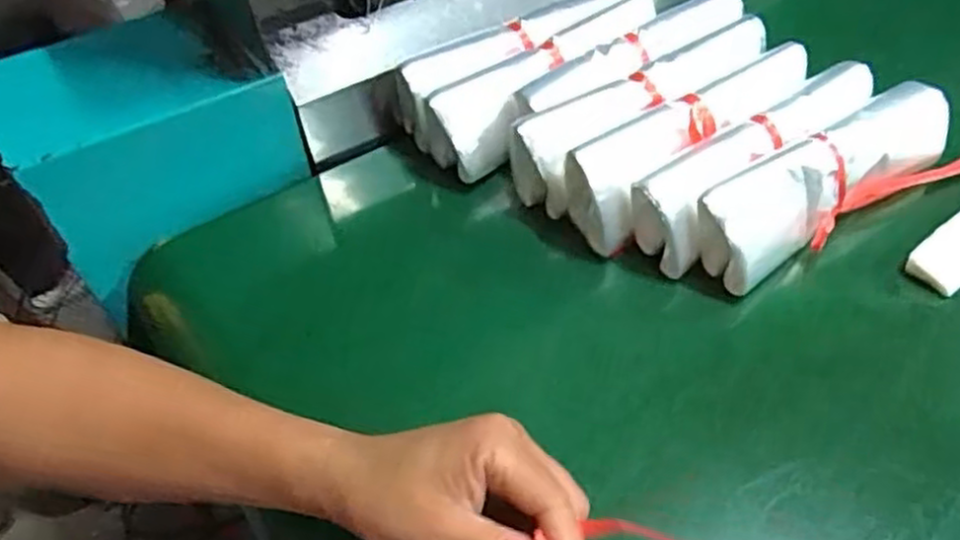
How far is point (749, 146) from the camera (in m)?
0.477
